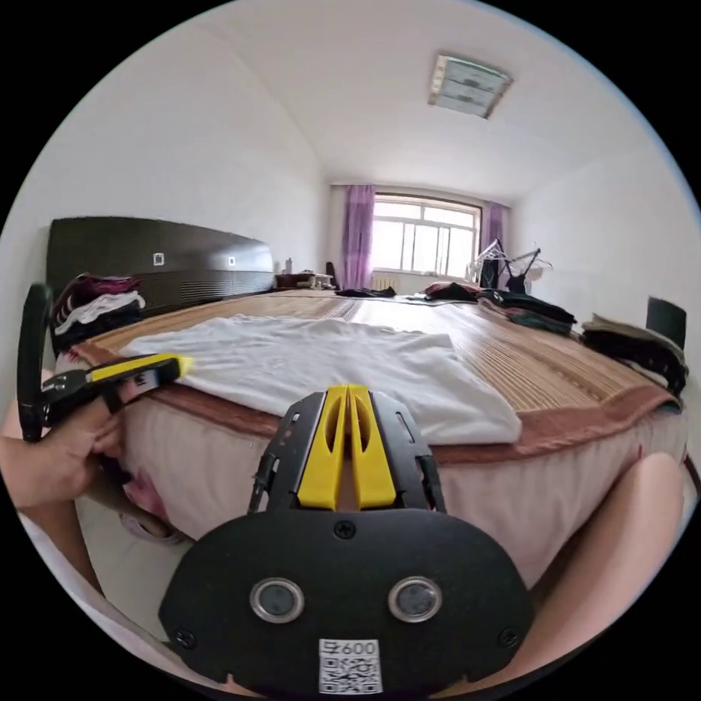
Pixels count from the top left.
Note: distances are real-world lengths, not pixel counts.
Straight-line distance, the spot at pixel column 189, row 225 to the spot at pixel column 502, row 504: 2.04 metres.
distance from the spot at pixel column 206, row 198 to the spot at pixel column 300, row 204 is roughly 2.07 metres
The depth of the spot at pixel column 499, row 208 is 3.55 metres.
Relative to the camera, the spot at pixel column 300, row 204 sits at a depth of 3.00 metres.
